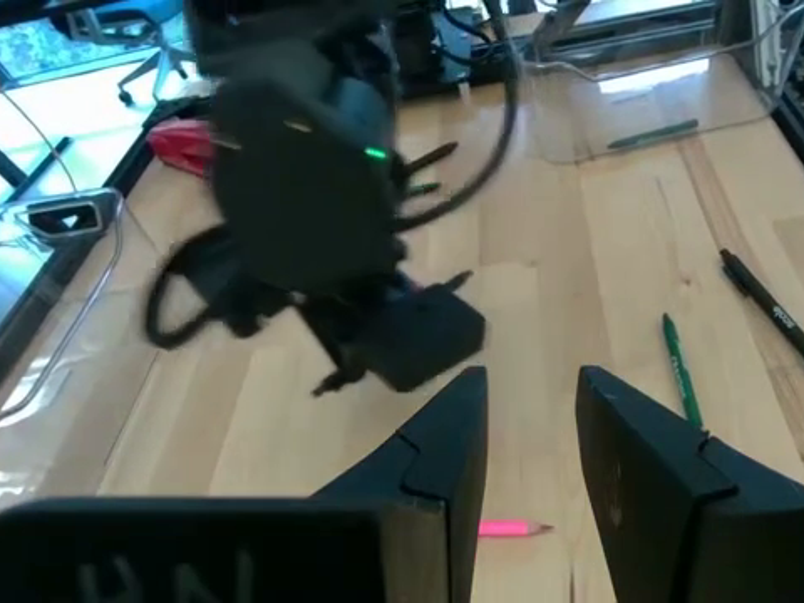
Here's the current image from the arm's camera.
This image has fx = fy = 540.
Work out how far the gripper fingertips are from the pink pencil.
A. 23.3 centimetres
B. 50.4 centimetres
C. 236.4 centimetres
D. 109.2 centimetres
A
